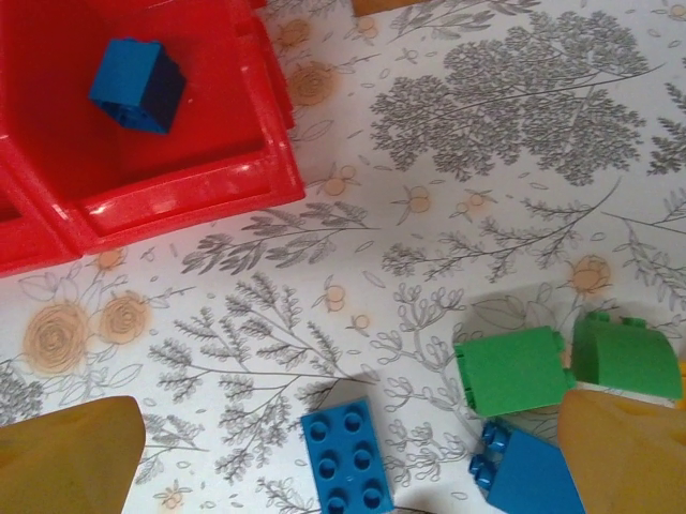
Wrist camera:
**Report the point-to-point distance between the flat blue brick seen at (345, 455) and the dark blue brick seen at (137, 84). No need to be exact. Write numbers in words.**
twenty-two centimetres

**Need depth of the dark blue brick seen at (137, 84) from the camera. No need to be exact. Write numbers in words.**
twenty-two centimetres

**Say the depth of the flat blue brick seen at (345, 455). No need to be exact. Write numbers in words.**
nineteen centimetres

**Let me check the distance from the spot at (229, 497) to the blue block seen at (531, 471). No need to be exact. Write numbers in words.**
fourteen centimetres

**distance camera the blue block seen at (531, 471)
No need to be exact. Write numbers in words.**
seventeen centimetres

